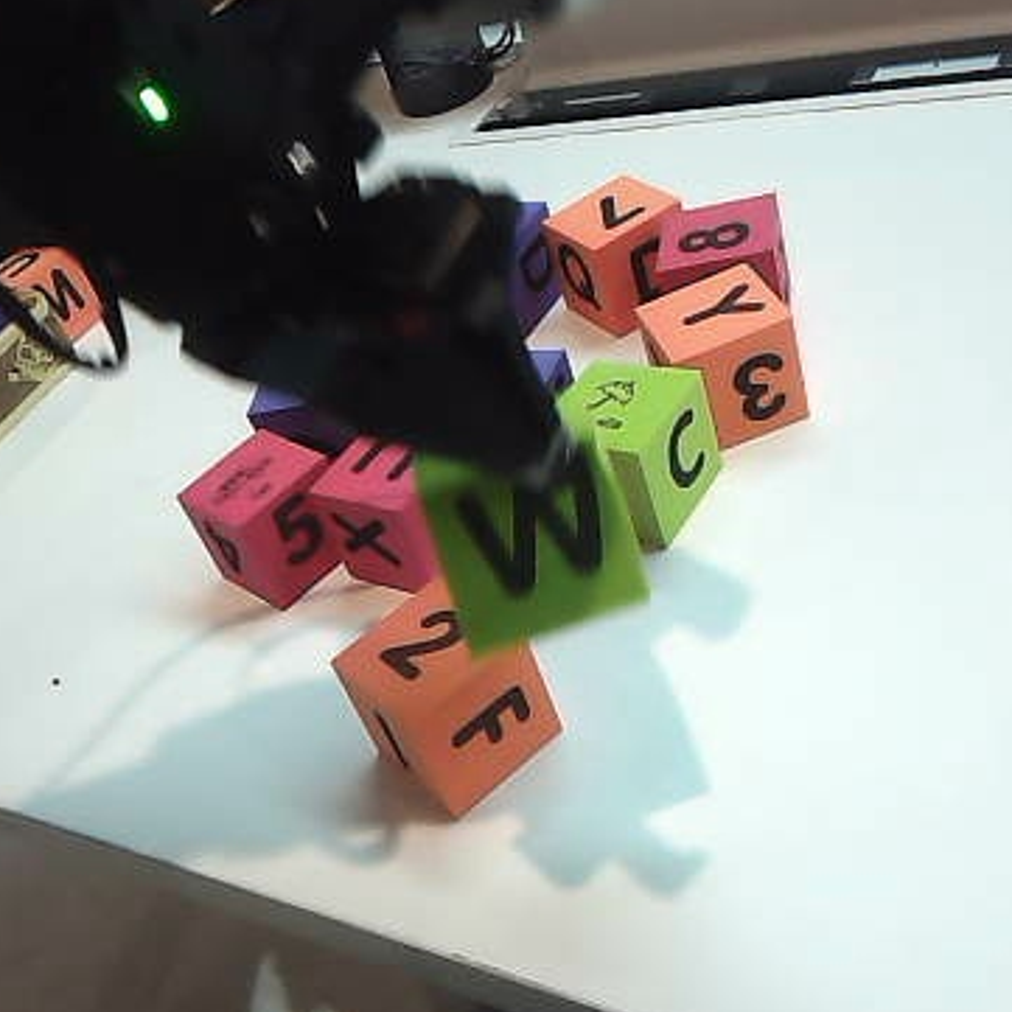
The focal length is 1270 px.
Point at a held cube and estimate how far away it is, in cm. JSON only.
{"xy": [534, 550], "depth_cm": 33.8}
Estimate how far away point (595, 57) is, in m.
0.880
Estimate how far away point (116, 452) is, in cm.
70.8
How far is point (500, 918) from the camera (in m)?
0.401
